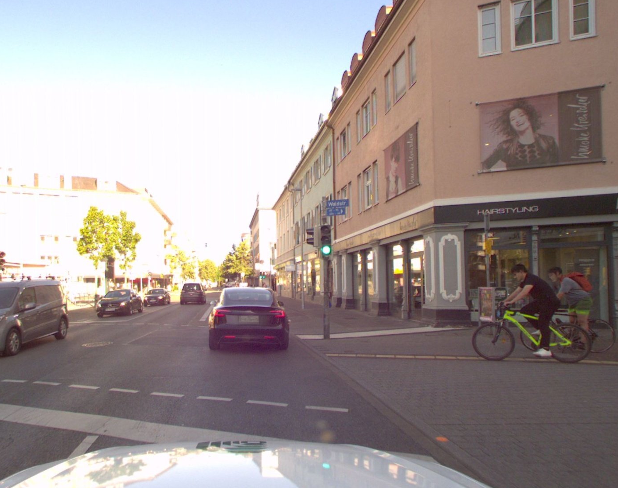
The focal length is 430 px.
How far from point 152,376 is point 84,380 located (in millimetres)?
1106

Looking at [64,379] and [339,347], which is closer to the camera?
[64,379]

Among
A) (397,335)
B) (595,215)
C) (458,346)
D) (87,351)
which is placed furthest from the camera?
(595,215)

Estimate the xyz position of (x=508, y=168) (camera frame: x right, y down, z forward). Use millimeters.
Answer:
(5669, -2147, 14408)

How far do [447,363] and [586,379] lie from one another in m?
1.94

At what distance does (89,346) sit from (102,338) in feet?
5.60

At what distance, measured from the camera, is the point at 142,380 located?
6.58 metres

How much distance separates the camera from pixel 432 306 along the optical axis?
48.0 feet

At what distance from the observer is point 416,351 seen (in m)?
9.69

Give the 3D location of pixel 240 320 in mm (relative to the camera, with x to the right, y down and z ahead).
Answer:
(-1488, 1598, 8850)

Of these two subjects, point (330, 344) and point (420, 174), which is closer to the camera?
point (330, 344)

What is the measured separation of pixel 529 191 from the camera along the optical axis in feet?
46.9

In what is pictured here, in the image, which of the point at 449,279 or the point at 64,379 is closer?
the point at 64,379

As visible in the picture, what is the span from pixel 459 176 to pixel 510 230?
7.17ft

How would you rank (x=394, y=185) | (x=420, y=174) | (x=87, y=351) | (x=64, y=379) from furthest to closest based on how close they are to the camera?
(x=394, y=185)
(x=420, y=174)
(x=87, y=351)
(x=64, y=379)

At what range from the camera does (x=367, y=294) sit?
872 inches

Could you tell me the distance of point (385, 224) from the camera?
18.5 m

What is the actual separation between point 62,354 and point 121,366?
2720 millimetres

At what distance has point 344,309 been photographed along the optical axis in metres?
23.4

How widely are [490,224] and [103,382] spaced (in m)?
12.1

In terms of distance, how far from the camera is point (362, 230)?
69.9 feet

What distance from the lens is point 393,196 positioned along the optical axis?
17903 millimetres

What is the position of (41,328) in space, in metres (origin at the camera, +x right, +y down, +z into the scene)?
(-6.95, 2.14, 9.92)
